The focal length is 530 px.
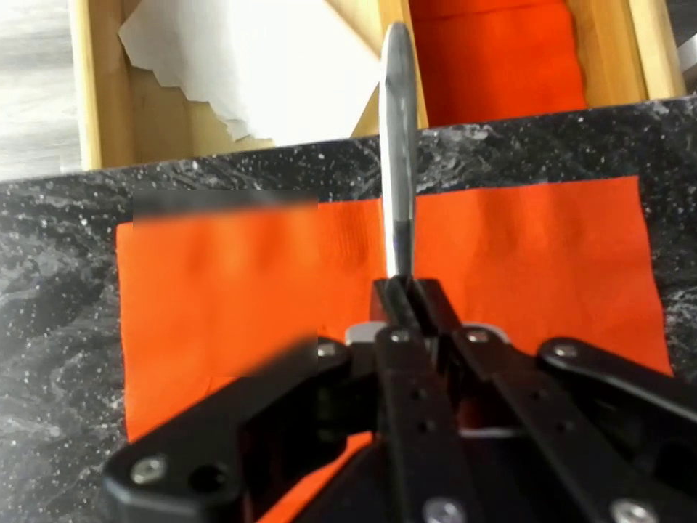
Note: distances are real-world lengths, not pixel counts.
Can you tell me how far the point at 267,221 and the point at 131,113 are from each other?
21.6 cm

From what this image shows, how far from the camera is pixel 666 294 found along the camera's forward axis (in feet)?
0.84

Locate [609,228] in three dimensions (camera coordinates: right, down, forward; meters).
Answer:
(0.120, -0.015, 0.254)

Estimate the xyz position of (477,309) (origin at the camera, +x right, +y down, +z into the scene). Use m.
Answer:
(0.057, 0.021, 0.243)

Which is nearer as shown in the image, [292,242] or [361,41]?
[292,242]

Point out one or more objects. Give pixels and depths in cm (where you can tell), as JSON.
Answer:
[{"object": "fork", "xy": [399, 131], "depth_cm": 17.2}, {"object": "wooden divider", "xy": [419, 73]}]

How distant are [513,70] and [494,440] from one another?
14.84 inches

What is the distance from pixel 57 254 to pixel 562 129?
24.2 centimetres

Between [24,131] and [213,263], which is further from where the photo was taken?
[24,131]

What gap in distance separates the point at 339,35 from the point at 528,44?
0.14m

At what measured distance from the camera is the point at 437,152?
10.02 inches

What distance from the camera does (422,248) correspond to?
0.802 feet

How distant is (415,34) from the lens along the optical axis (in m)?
0.41

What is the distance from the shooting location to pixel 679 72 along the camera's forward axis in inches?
14.19

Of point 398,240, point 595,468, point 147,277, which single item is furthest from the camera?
point 147,277

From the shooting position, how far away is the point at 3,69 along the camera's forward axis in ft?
3.69

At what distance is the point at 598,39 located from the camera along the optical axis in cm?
40.2

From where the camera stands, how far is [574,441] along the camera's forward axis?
3.46 inches
